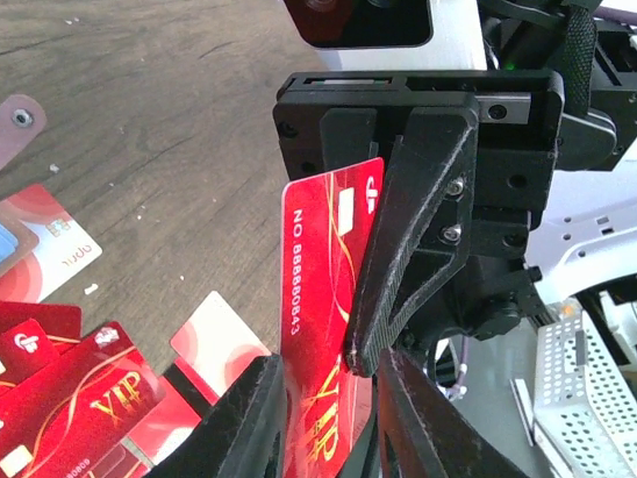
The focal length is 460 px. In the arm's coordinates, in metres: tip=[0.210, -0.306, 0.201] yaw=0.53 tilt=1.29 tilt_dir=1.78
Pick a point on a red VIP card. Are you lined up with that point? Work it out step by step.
Red VIP card: at (41, 436)
Where the gripper would land if it went straight down: (309, 388)
Gap right in the image: about 0.004 m
Gap up in the image: about 0.023 m, after correcting for the viewing angle (in raw pixels, the point is below the landing spot)
Image right, in the arm's axes = (cos(yaw), sin(yaw)) = (cos(0.53), sin(0.53)) = (0.863, 0.506)
Image up, in the arm's axes = (-sin(yaw), cos(yaw)) = (-0.506, 0.863)
Move = gap right * image right + gap up * image up = 0.004 * (0.863, 0.506) + 0.023 * (-0.506, 0.863) = (-0.008, 0.022) m
Goal = tip + move = (0.210, -0.306) + (-0.008, 0.022) = (0.202, -0.284) m
Length of the move = sqrt((-0.008)^2 + 0.022^2) = 0.023 m
Lined up (within 0.02 m)? 0.023 >= 0.02, so no
